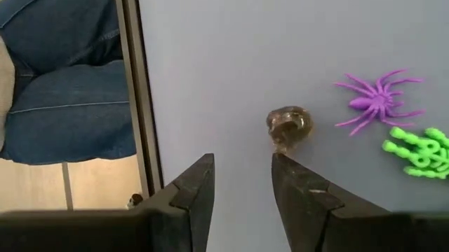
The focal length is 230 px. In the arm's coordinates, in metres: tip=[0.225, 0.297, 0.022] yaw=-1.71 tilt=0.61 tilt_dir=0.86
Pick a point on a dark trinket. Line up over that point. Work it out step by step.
Dark trinket: pixel (289, 126)
Where the gripper would land: (259, 159)
Offset right in the picture ≈ 0.020 m
Offset up in the picture ≈ 0.019 m
Picture right, in the arm's axes = (cos(yaw), sin(yaw)) = (cos(-1.71), sin(-1.71)) = (-0.139, -0.990)
Picture up, in the arm's axes = (-sin(yaw), cos(yaw)) = (0.990, -0.139)
Move = offset right × picture right + offset up × picture up = 0.020 × (-0.139, -0.990) + 0.019 × (0.990, -0.139) = (0.016, -0.022) m
New position = tip + move = (0.225, 0.297) + (0.016, -0.022) = (0.241, 0.275) m
Distance to move = √(0.016² + (-0.022)²) = 0.027 m
Lined up before the move (within 0.02 m)? 0.027 ≥ 0.02, so no
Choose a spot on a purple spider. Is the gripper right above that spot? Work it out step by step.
Purple spider: pixel (376, 103)
Where the gripper would land: (259, 159)
Offset right in the picture ≈ 0.054 m
Offset up in the picture ≈ 0.029 m
Picture right, in the arm's axes = (cos(yaw), sin(yaw)) = (cos(-1.71), sin(-1.71)) = (-0.139, -0.990)
Picture up, in the arm's axes = (-sin(yaw), cos(yaw)) = (0.990, -0.139)
Move = offset right × picture right + offset up × picture up = 0.054 × (-0.139, -0.990) + 0.029 × (0.990, -0.139) = (0.021, -0.057) m
New position = tip + move = (0.225, 0.297) + (0.021, -0.057) = (0.246, 0.240) m
Distance to move = √(0.021² + (-0.057)²) = 0.061 m
Lined up (within 0.02 m)? 0.061 ≥ 0.02, so no
